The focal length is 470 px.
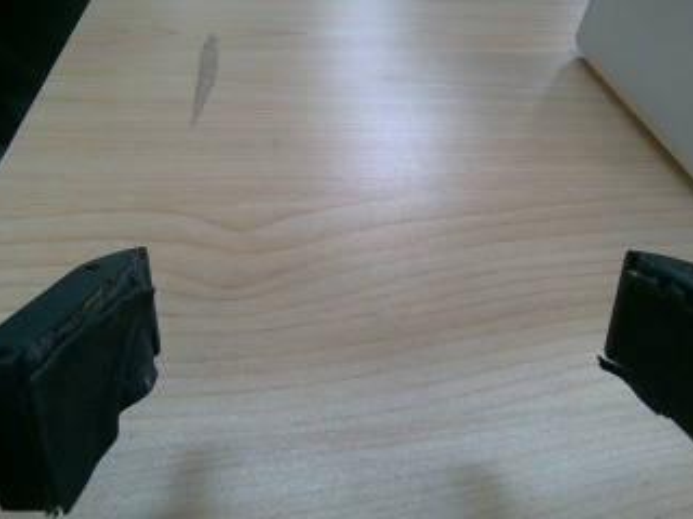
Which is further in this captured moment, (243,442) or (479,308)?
(479,308)

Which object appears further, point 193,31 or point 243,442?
point 193,31

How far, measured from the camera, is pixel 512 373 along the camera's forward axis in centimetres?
13.5

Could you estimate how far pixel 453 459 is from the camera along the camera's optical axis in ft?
0.384

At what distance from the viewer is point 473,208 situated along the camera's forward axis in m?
0.183

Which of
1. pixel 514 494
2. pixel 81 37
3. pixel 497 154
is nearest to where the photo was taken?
pixel 514 494

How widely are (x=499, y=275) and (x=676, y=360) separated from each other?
83mm

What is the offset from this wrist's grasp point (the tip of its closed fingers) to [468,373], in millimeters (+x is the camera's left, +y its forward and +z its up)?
(-28, 20, -25)

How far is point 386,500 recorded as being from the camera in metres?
0.109

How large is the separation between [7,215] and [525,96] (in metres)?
0.240

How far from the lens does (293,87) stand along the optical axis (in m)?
0.233

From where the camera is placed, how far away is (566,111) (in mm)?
241

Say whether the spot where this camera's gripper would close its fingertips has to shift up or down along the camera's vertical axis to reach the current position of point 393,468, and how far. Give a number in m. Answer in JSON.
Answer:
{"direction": "down", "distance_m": 0.043}

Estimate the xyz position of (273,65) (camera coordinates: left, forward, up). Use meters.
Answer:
(0.038, 0.247, 0.103)

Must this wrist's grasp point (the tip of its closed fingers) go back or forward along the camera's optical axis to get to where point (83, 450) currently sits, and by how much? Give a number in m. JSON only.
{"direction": "back", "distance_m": 0.048}

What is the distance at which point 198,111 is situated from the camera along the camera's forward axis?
212mm

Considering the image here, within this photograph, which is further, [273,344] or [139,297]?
[273,344]

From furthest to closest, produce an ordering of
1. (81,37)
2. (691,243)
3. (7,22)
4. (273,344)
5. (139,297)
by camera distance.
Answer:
1. (7,22)
2. (81,37)
3. (691,243)
4. (273,344)
5. (139,297)

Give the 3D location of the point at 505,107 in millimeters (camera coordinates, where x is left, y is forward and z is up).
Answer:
(-80, 239, 77)

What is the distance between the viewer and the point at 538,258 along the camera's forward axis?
167 millimetres

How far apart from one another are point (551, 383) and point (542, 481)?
2.8 centimetres

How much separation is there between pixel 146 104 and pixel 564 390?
0.203 metres

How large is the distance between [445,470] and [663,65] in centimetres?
20.8

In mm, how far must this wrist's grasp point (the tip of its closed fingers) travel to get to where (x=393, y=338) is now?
31

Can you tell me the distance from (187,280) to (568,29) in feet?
1.014

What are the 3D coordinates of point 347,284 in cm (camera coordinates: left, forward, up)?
(0.0, 15.2, -0.8)

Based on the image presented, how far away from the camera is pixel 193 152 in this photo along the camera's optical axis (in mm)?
191
